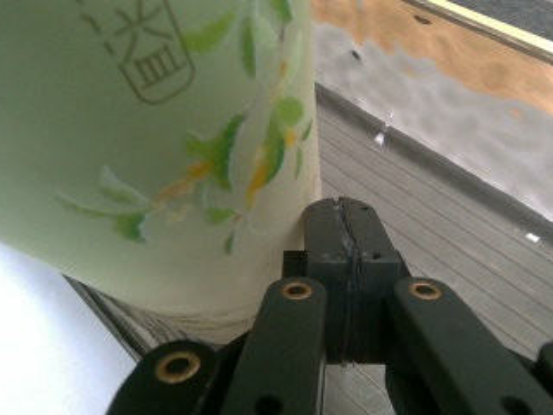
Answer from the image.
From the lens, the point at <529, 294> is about 154 mm away.
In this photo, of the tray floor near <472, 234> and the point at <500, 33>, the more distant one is the tray floor near <472, 234>.
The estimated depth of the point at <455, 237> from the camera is 171 mm.
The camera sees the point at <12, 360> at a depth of 176 mm.
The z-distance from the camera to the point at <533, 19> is 1094 mm.
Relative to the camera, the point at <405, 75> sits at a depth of 171 mm.
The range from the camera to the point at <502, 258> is 163 mm.
